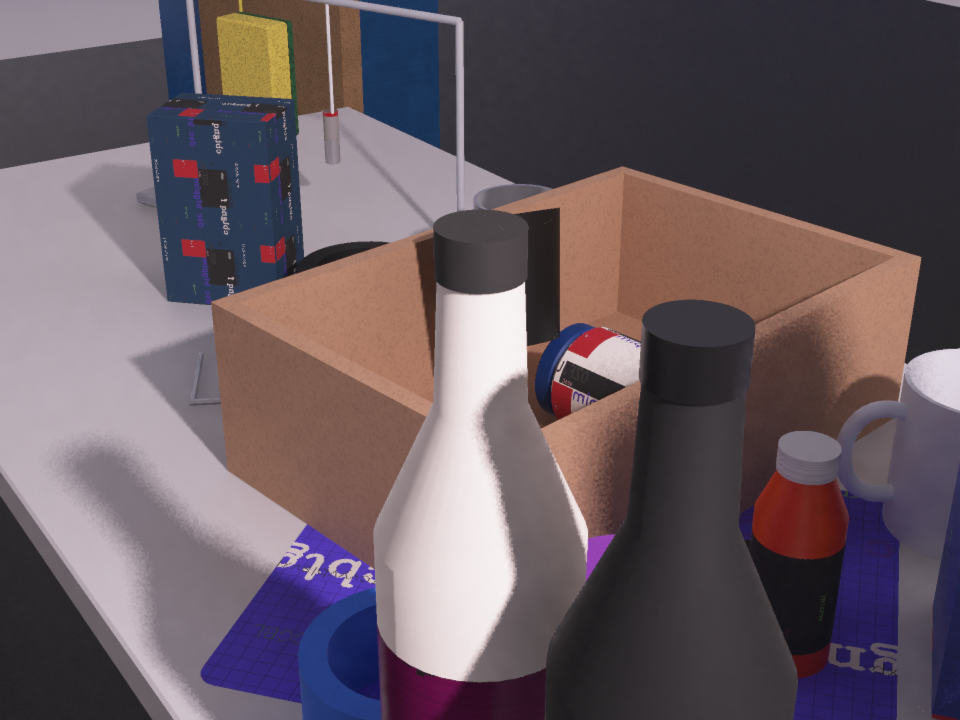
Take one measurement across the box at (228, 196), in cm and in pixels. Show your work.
Physical size ≈ 11.6 cm
Edges: (156, 201), (299, 192)
Size in pixels = √((299 - 156)² + (201 - 192)²) = 143 px
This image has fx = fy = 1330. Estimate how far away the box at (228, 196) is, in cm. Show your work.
Depth = focal length · physical size / size in pixels = 1330 · 11.6 / 143 = 107.9 cm
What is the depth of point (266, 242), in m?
1.060
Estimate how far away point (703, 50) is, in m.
4.965
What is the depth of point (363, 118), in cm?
158.4
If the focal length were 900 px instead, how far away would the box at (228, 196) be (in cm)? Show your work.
Depth = focal length · physical size / size in pixels = 900 · 11.6 / 143 = 73.0 cm
